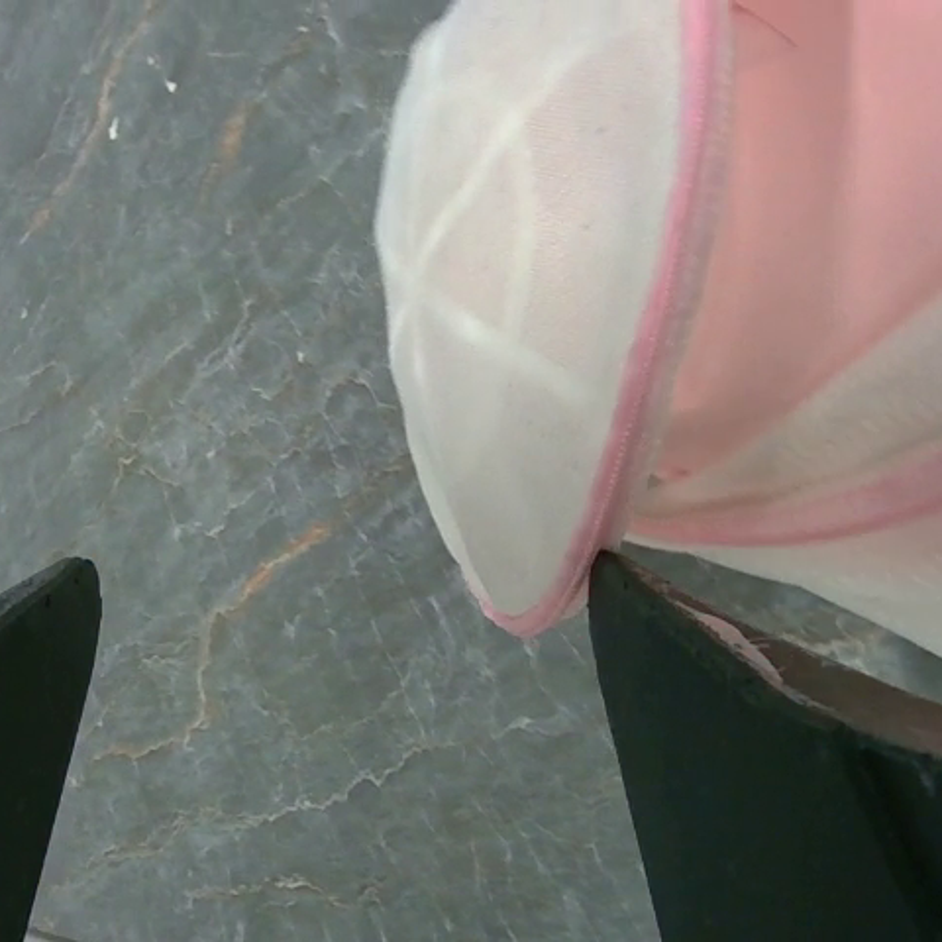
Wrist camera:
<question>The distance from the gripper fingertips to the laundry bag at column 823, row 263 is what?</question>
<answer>~0.098 meters.</answer>
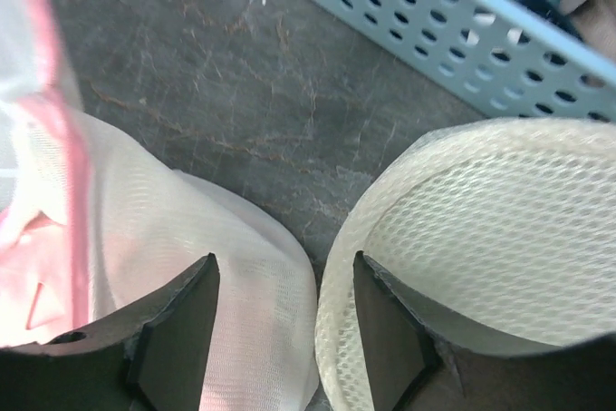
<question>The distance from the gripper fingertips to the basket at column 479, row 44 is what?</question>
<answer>~0.122 meters.</answer>
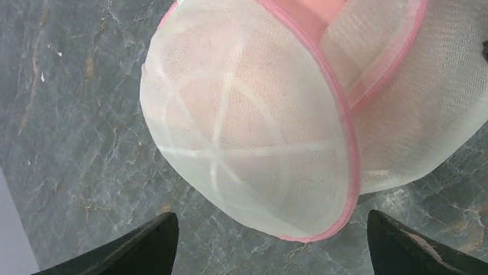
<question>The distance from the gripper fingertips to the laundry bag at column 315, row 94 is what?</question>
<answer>~0.059 meters.</answer>
